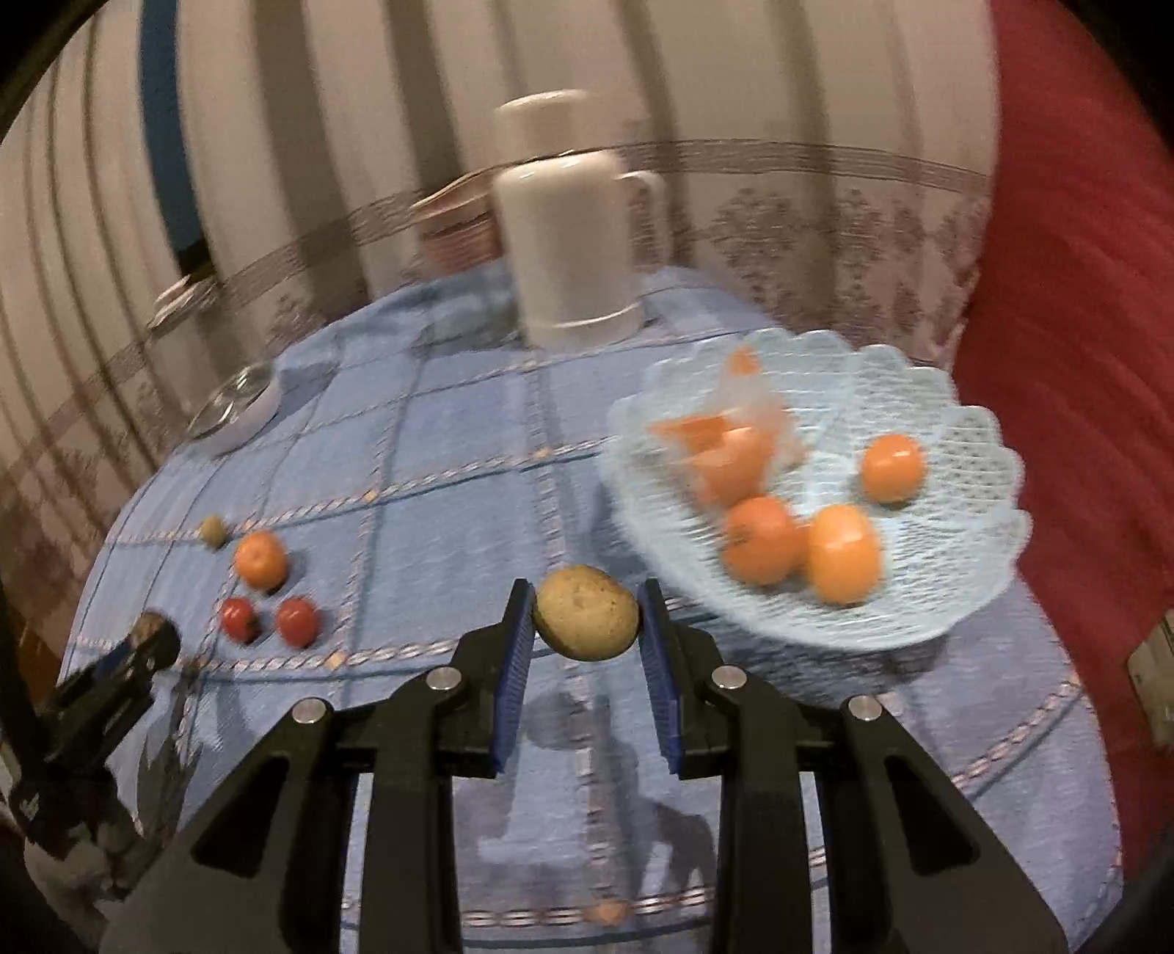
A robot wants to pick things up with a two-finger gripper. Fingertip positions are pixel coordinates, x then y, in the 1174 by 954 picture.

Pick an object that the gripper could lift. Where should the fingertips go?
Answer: [[220, 634], [273, 612]]

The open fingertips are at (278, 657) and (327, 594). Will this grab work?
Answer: Yes

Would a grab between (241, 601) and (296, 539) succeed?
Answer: Yes

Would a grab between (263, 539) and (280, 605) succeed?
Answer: Yes

